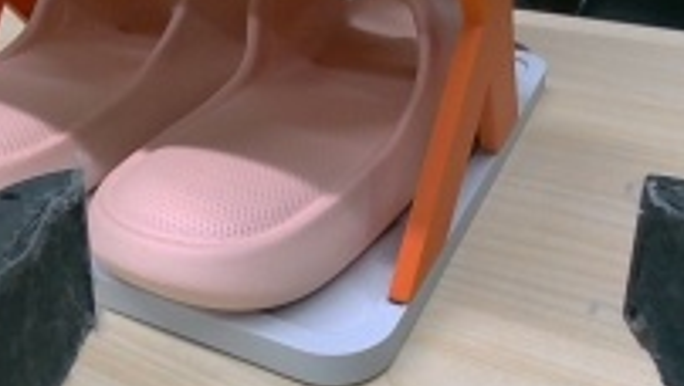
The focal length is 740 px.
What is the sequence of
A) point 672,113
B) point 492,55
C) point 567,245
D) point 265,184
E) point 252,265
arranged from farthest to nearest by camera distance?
point 672,113
point 567,245
point 492,55
point 265,184
point 252,265

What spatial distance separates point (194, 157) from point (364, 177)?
5.7 centimetres

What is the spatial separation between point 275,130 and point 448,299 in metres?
0.085

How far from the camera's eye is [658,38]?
45.9cm

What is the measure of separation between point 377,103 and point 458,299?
0.084 meters

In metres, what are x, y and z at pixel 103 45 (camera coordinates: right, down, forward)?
(-0.115, -0.071, 0.344)

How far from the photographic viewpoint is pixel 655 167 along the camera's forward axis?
328mm

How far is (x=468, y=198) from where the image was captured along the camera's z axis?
11.36 inches

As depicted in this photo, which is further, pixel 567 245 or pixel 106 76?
pixel 106 76

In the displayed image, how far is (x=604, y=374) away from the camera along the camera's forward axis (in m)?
0.225

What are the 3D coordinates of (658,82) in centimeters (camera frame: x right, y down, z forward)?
(16.9, -5.9, 40.4)

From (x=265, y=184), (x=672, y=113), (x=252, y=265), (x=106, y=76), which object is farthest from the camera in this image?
(x=672, y=113)

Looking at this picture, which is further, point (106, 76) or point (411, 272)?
point (106, 76)

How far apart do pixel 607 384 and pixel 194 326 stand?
124 millimetres

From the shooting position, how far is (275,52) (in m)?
0.311

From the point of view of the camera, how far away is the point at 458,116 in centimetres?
23.8

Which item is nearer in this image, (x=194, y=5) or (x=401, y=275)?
(x=401, y=275)

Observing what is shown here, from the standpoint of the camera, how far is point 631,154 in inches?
13.30

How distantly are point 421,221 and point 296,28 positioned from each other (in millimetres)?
123

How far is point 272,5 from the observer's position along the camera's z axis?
1.001ft

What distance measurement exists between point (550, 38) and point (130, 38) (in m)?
0.255

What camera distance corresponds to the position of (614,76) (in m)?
0.409

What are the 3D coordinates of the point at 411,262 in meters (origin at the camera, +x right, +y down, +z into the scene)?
(0.021, 0.021, 0.233)
